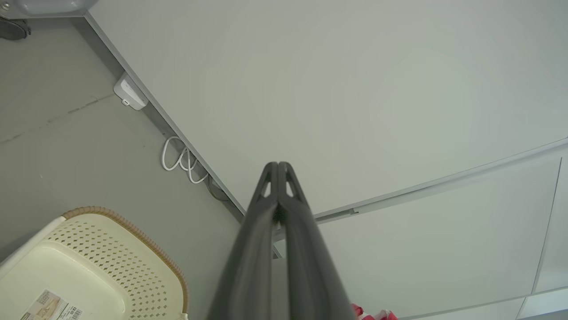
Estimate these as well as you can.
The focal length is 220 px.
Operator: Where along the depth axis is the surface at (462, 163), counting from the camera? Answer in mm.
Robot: The surface at (462, 163) sits 740 millimetres from the camera.
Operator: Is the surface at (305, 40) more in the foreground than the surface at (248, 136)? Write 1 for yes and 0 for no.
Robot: 1
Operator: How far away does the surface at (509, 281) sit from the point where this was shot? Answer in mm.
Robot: In camera coordinates, the surface at (509, 281) has a depth of 1147 millimetres.
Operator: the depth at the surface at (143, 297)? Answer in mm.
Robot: Looking through the camera, the surface at (143, 297) is about 445 millimetres away.
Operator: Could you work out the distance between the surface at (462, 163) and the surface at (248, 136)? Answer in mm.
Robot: The straight-line distance between the surface at (462, 163) and the surface at (248, 136) is 746 millimetres.
